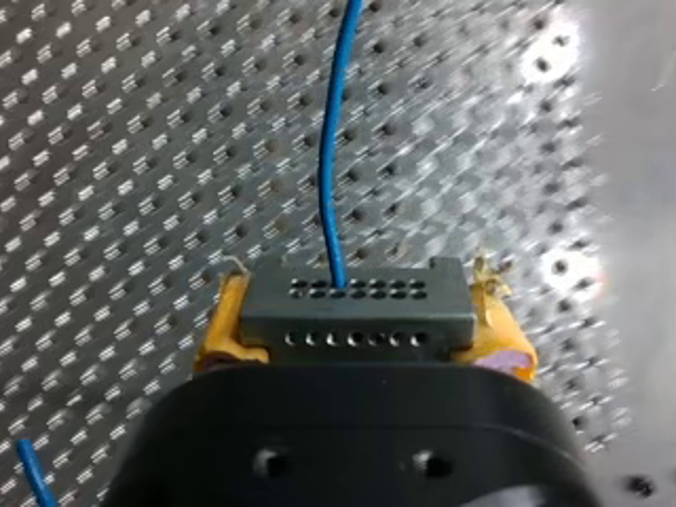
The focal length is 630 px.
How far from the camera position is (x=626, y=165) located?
0.316 m

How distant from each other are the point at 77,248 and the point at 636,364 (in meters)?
0.290

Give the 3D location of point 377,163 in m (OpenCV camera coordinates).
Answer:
(0.020, -0.045, 0.319)

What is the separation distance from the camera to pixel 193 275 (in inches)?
12.73

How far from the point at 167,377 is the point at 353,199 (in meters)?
0.131

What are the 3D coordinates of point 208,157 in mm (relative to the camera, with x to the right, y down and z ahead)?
(-65, -48, 321)

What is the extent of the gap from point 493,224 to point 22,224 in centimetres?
23.8

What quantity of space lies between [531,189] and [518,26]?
0.081 m

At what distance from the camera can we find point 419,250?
0.320 metres

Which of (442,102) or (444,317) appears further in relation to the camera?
(442,102)

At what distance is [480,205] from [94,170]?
19.6 cm

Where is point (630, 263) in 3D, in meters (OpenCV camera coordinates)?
(0.148, 0.005, 0.317)

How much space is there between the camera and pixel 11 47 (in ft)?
1.058

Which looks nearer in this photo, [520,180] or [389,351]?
[389,351]

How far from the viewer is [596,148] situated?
0.316 m

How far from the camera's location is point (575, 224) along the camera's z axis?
1.042ft

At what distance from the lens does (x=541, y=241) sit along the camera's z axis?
318mm

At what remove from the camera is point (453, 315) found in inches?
4.45

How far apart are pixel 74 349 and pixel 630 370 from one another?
0.283 m

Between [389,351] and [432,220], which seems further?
[432,220]

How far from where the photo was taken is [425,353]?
11.5cm
